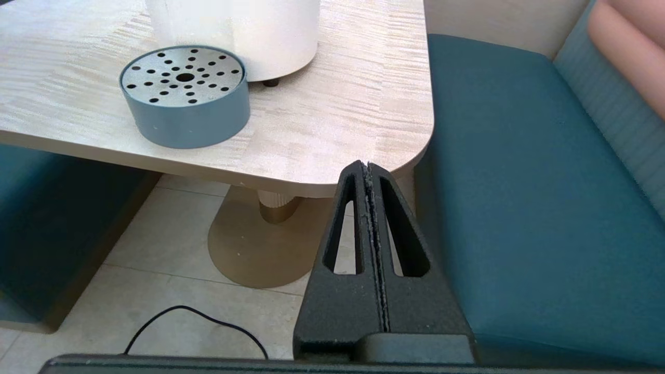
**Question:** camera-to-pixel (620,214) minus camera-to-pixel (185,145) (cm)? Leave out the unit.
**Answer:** 39.2

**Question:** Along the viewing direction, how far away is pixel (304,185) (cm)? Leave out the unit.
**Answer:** 31.8

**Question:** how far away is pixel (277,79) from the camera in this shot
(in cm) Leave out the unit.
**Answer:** 42.2

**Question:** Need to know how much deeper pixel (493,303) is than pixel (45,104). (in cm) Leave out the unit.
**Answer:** 19.0

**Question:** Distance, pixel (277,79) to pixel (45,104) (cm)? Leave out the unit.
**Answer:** 25.8

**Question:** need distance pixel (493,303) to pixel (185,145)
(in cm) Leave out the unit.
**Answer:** 53.0

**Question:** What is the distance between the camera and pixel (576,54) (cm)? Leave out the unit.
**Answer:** 119.0

